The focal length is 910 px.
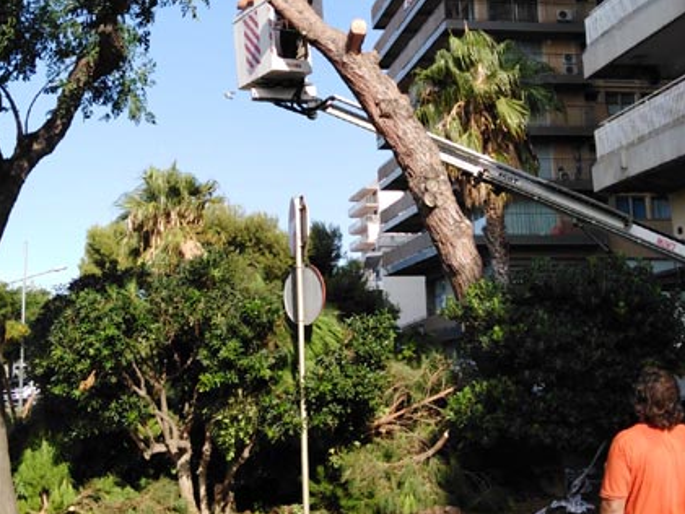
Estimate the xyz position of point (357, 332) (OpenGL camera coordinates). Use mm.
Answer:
(151, -814, -10086)

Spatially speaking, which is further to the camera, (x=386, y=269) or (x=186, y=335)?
(x=386, y=269)

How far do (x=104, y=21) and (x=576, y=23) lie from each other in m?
38.8

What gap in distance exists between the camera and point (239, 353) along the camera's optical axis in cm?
943

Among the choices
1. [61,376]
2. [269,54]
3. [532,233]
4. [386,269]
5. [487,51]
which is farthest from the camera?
[386,269]

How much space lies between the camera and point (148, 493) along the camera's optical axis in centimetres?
1021

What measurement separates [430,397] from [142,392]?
330 centimetres

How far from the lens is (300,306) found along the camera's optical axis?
29.5 ft

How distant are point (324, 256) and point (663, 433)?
23.3m

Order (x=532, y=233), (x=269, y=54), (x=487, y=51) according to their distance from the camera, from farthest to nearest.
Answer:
(x=532, y=233) > (x=487, y=51) > (x=269, y=54)

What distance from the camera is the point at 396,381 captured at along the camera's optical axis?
34.9ft

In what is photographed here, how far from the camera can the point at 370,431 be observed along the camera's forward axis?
1059 centimetres

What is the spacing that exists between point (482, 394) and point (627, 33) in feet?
50.5

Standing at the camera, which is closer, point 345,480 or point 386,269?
point 345,480

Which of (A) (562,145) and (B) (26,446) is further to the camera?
(A) (562,145)

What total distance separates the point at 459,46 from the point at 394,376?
13.2 metres

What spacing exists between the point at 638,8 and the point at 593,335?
14.7m

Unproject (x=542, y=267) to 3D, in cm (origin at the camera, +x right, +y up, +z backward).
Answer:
(224, -10, -1042)

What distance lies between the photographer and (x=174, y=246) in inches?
927

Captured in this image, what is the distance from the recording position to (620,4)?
74.3 ft

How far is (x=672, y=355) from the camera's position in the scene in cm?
1000

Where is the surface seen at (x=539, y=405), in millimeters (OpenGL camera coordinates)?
(1965, -1476, -9433)

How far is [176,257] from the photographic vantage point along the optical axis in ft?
36.3
